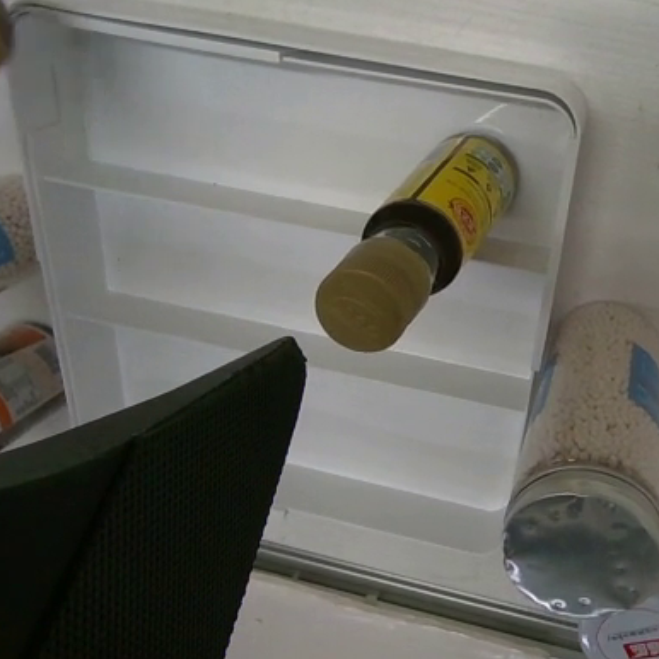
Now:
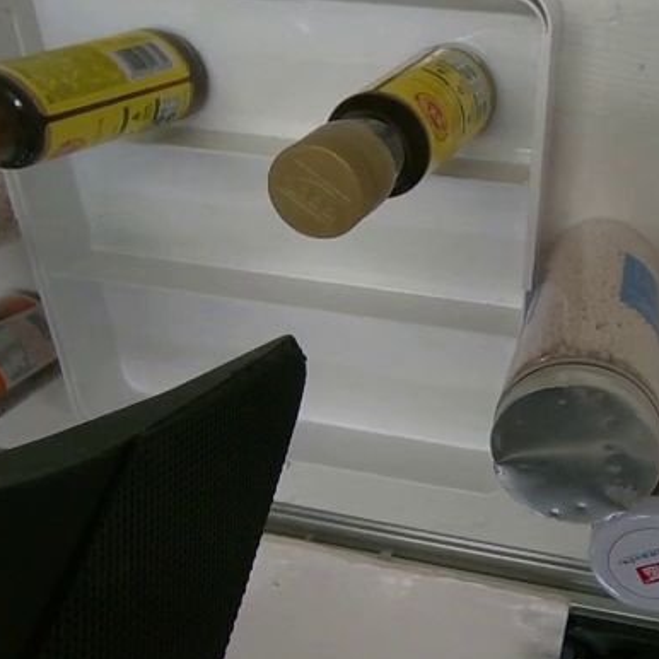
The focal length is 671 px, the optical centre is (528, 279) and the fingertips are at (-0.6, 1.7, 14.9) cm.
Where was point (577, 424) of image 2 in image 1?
[586, 530]
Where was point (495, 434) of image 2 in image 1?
[509, 533]
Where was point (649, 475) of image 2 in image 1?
[650, 579]
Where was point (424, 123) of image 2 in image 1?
[457, 231]
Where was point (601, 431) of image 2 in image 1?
[608, 537]
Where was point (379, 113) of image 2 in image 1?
[417, 223]
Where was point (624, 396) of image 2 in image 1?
[630, 506]
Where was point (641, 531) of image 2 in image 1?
[630, 612]
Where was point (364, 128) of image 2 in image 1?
[405, 247]
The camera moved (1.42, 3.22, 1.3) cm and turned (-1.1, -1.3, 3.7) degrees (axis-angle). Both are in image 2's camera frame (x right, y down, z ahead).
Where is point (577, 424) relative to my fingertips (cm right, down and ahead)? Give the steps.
Match in image 1: (586, 530)
Lens distortion: small
Without the rotation = (586, 530) rotated by (1.1, 1.3, -3.7) degrees = (617, 511)
Shift in y = 511 − 424 = 87 px
Pixels from centre = 511 − 279 = 232 px
Depth = (focal length × move down − pixels from centre × move ahead) / shift = (671 × 3.22 − 232 × 1.3) / 87 = (2160.62 − 301.6) / 87 = 1859.02 / 87 = 21.4 cm
Right of the camera = (x − centre x) × depth / focal length = (577 − 528) × 21.4 / 671 = 1.6 cm
Down from the camera = (y − centre y) × depth / focal length = (424 − 279) × 21.4 / 671 = 4.6 cm
Offset = (right, down, depth) − fingertips = (1.6, 4.6, 21.4) − (-0.6, 1.7, 14.9) = (2.2, 2.9, 6.5) cm
Between the fingers? no
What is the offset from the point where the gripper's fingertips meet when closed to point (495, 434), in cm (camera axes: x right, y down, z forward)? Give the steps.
Match in image 1: (509, 533)
Lens distortion: small
Without the rotation = (509, 533) rotated by (1.1, 1.3, -3.7) degrees = (540, 519)
Shift in y = 519 − 434 = 85 px
Pixels from centre = 519 − 279 = 240 px
Depth = (focal length × move down − pixels from centre × move ahead) / shift = (671 × 3.22 − 240 × 1.3) / 85 = (2160.62 − 312) / 85 = 1848.62 / 85 = 21.7 cm
Right of the camera = (x − centre x) × depth / focal length = (495 − 528) × 21.7 / 671 = -1.1 cm
Down from the camera = (y − centre y) × depth / focal length = (434 − 279) × 21.7 / 671 = 5.0 cm
Offset = (right, down, depth) − fingertips = (-1.1, 5.0, 21.7) − (-0.6, 1.7, 14.9) = (-0.5, 3.3, 6.8) cm
Between the fingers? no
